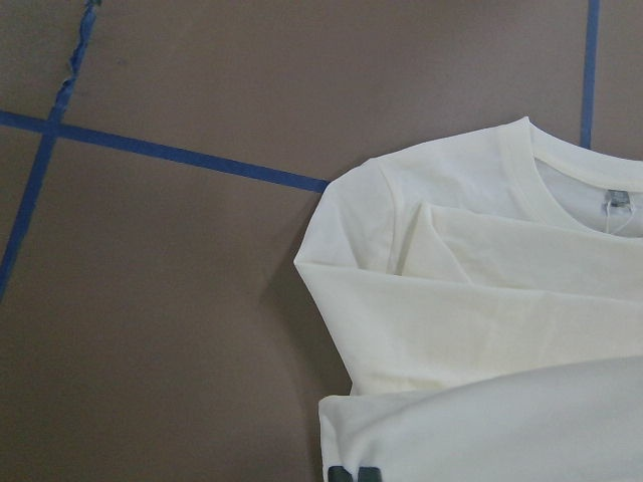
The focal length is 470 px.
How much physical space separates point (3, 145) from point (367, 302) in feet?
0.903

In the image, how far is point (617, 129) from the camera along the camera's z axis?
15.08 inches

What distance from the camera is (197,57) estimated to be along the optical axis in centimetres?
35.0

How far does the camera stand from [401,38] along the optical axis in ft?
1.224

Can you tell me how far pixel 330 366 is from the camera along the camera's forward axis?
12.74 inches

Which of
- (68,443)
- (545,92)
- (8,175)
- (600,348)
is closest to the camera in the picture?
(68,443)

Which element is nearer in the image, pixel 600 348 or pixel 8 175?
pixel 8 175

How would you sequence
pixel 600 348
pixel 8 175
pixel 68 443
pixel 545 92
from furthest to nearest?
pixel 545 92 > pixel 600 348 > pixel 8 175 > pixel 68 443

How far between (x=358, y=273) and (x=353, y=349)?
0.052m

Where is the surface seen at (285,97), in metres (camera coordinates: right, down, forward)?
(-0.027, -0.110, 0.353)

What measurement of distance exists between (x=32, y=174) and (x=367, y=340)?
0.847ft

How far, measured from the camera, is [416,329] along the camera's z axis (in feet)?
1.080

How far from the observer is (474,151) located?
1.175 feet

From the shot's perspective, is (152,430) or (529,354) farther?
(529,354)

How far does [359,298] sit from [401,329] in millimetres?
39

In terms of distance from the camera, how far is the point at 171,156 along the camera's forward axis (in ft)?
1.099

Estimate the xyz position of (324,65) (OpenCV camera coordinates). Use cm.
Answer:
(0.2, -13.8, 36.1)

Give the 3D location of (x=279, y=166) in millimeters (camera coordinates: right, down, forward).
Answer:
(-31, -57, 344)

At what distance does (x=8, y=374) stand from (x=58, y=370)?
31mm

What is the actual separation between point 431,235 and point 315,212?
0.086 meters

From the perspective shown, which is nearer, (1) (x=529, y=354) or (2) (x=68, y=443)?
(2) (x=68, y=443)

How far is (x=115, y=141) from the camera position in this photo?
33.2 centimetres

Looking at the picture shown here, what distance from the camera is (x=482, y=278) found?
341mm
